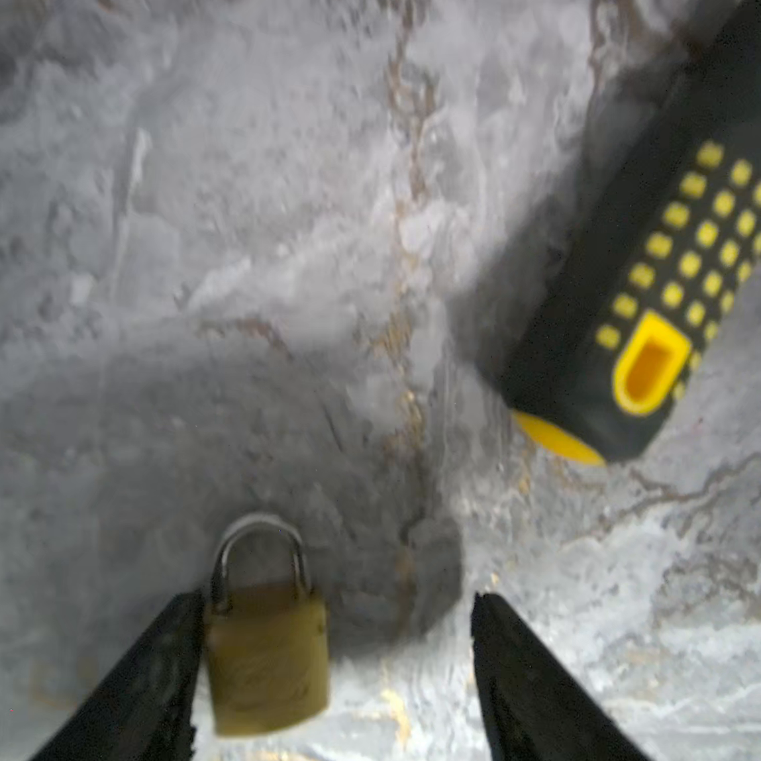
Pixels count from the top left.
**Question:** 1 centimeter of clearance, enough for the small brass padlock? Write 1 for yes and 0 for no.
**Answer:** 0

